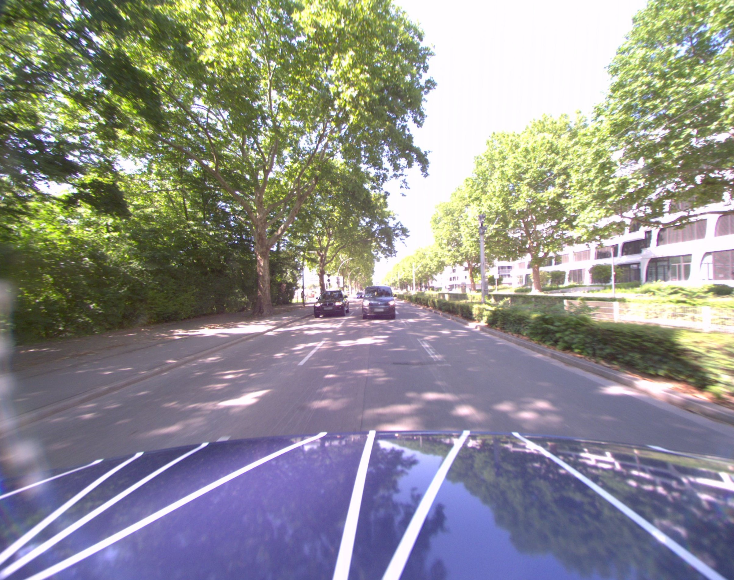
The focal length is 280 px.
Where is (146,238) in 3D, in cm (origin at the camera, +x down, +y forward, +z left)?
(-263, 1442, 1118)

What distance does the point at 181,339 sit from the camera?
33.6ft

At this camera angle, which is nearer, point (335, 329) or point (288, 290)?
point (335, 329)

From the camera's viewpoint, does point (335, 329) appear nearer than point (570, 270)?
Yes

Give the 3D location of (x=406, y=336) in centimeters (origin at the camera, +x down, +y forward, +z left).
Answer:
(168, 1007, -144)

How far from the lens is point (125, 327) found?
12.3 m

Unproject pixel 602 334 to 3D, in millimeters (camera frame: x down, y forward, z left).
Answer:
(853, 5207, -4505)

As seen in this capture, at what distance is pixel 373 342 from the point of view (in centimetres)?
889

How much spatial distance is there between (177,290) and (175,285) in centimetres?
31

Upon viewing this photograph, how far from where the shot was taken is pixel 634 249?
43.6m

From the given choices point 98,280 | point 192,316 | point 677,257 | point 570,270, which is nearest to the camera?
point 98,280

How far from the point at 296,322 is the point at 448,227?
163 ft

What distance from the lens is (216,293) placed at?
1813 cm

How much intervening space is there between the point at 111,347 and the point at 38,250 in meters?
4.87

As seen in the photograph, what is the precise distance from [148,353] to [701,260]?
47.8 meters

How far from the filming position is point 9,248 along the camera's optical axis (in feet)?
27.3

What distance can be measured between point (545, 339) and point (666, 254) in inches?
1606

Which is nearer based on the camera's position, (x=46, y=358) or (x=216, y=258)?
(x=46, y=358)

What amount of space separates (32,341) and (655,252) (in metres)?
53.1

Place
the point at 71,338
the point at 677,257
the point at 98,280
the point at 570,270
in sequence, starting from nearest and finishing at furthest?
the point at 71,338 < the point at 98,280 < the point at 677,257 < the point at 570,270

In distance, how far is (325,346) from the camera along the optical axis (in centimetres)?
865

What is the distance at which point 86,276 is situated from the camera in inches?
446

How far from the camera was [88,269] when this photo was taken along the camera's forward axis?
431 inches
